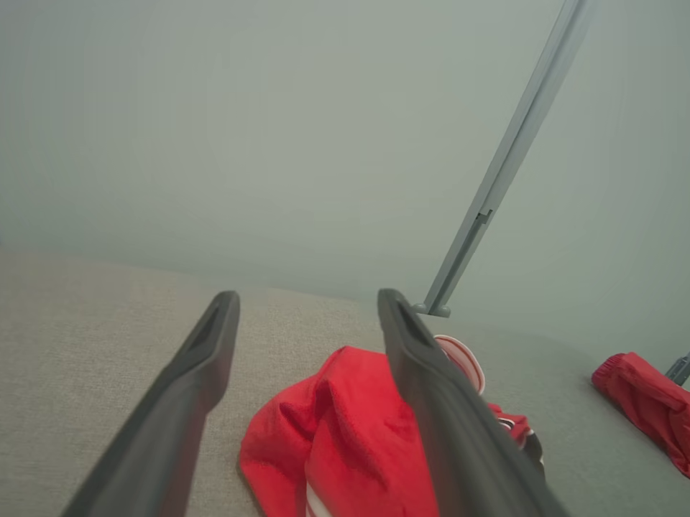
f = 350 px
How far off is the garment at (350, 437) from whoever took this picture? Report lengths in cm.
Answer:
19.1 centimeters.
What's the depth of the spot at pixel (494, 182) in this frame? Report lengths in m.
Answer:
0.806 meters.
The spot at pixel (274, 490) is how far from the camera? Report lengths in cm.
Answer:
20.8 centimeters.
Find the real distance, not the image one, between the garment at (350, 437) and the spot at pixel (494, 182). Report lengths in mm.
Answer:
741 millimeters.
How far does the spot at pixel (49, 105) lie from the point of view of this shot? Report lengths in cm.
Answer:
54.8 centimeters.
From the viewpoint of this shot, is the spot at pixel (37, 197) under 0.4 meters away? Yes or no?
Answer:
No.
